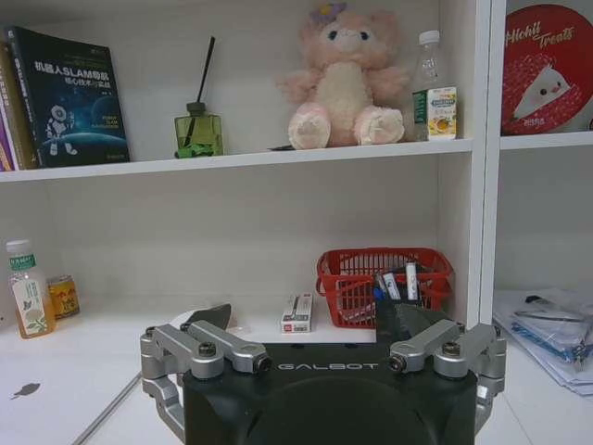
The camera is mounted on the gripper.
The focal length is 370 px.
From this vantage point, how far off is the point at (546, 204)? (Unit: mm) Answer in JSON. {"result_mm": 780}
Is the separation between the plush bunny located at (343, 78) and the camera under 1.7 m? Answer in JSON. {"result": true}
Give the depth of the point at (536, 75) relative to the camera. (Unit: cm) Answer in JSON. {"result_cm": 66.3}
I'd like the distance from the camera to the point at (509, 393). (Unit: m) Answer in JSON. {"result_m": 0.516}
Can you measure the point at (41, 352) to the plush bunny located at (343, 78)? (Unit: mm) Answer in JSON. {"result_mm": 765}
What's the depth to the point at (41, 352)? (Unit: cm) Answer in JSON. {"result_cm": 71.1}
